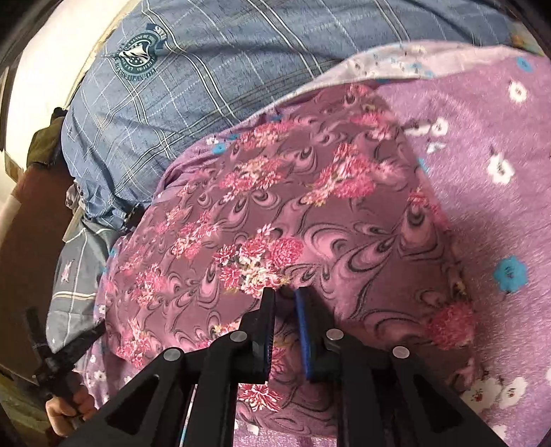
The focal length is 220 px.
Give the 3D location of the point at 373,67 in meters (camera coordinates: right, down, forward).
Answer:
(0.124, -0.205, 0.208)

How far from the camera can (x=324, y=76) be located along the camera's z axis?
249mm

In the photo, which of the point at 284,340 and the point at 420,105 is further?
the point at 420,105

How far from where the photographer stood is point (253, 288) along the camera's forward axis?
0.138 m

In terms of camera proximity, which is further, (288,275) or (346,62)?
(346,62)

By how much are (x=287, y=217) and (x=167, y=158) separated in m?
0.349

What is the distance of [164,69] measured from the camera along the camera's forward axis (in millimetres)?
290

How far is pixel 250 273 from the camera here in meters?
0.146

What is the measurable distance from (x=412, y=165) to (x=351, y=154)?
0.047 metres

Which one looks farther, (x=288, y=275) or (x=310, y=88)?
(x=310, y=88)

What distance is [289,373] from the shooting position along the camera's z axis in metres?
0.096

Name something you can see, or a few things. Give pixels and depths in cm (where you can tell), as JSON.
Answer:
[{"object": "round crest", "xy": [135, 61]}, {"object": "pink-flowered mauve garment", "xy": [295, 214], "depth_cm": 15.0}, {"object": "black handle", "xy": [66, 386]}]

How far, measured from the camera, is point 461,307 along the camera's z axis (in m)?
0.070

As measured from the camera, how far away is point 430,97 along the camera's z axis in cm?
14.0

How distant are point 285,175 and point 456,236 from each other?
5.50 inches

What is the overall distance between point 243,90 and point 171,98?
0.471 ft

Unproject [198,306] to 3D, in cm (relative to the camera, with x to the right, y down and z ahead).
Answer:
(-6.2, 6.6, 15.9)

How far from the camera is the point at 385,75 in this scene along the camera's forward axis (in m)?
0.190
